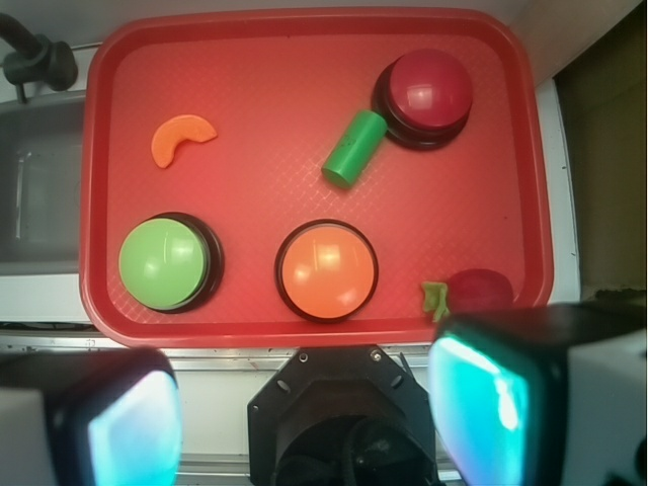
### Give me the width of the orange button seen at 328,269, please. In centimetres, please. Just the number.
8

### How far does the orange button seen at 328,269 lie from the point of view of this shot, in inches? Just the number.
10

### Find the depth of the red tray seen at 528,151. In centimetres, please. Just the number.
30

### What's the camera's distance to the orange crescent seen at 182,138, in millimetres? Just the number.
298

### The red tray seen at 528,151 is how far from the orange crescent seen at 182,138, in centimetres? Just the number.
32

